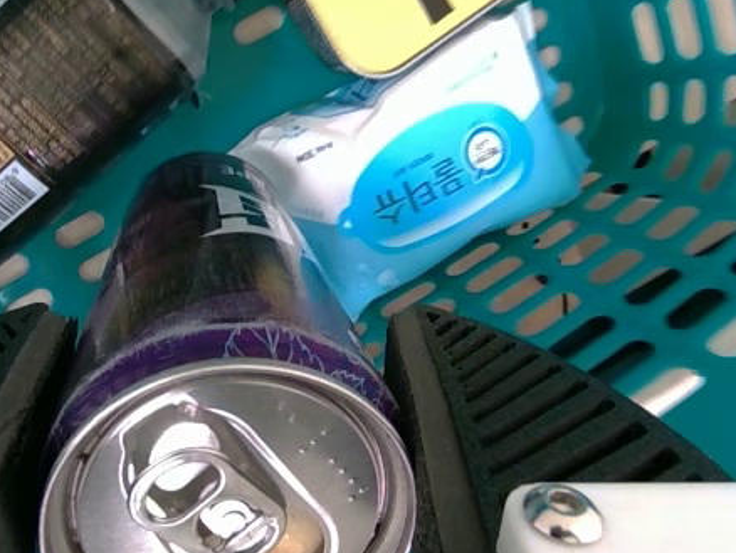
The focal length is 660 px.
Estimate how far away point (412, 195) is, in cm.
24.9
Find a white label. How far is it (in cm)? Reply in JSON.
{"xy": [4, 199], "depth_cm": 21.1}
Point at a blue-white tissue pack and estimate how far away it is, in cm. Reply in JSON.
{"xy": [392, 170], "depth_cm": 24.5}
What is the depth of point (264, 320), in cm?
9.7
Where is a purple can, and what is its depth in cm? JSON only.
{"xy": [229, 511], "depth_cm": 9.2}
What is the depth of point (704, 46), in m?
0.254
